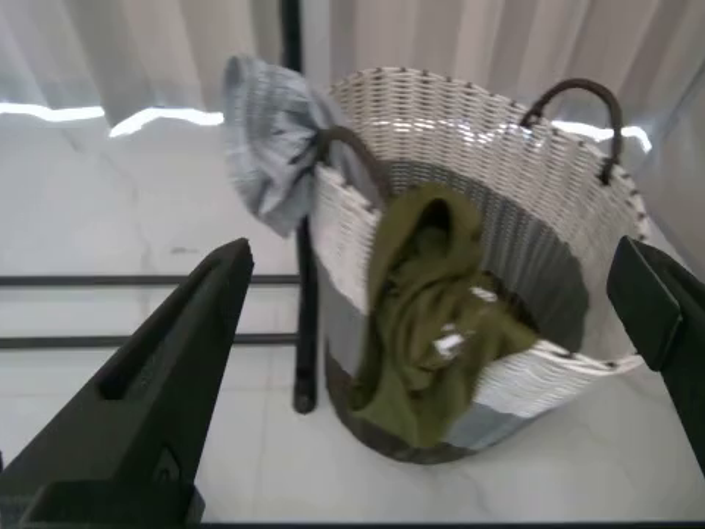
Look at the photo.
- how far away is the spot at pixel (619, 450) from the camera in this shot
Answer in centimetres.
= 74.8
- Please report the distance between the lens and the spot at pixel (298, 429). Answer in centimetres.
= 77.4
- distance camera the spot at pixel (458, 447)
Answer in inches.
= 25.0
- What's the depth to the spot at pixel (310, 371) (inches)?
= 32.4
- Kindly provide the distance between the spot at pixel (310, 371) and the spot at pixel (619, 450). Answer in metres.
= 0.535
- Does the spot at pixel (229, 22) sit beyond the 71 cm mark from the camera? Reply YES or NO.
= YES
